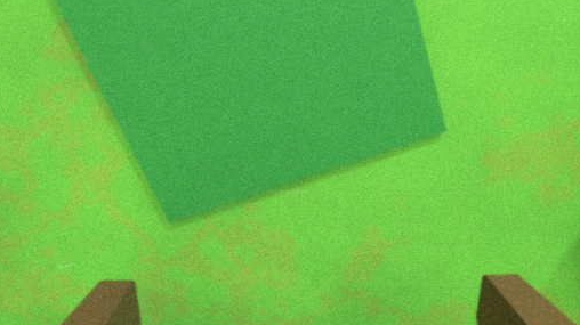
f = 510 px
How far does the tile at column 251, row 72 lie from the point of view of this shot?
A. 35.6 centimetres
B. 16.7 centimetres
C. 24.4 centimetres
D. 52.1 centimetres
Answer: B. 16.7 centimetres
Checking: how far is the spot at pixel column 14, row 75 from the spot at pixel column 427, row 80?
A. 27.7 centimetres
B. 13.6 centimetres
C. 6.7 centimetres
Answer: B. 13.6 centimetres
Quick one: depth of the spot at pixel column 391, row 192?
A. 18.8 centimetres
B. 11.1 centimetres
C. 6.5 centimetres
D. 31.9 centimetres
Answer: A. 18.8 centimetres
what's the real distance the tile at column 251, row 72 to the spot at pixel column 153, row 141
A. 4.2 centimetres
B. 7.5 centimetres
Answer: A. 4.2 centimetres
